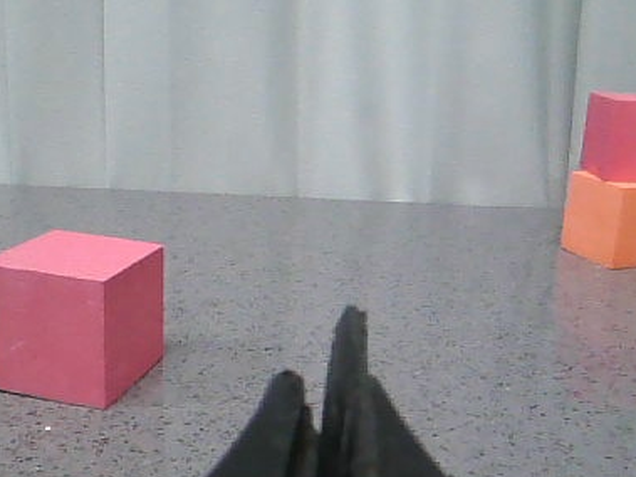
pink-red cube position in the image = (76, 316)
